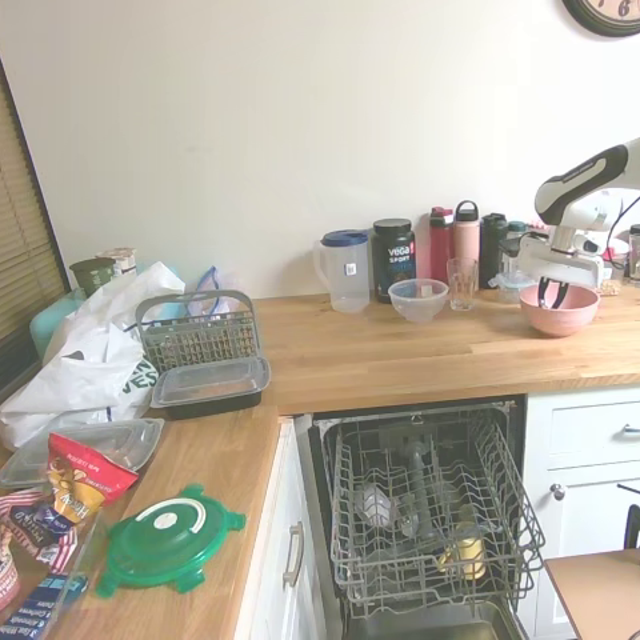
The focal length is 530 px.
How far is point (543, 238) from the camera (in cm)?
123.4
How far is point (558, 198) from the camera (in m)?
1.040
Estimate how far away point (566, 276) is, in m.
1.216
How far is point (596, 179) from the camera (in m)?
0.945
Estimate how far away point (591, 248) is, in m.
1.168
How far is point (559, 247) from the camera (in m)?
1.186
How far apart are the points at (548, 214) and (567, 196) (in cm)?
6.0
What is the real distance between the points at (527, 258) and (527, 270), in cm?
2.8
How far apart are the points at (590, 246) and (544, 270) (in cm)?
11.5
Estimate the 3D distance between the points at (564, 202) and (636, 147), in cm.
16.7
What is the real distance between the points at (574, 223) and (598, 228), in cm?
5.8
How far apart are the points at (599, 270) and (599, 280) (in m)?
0.025
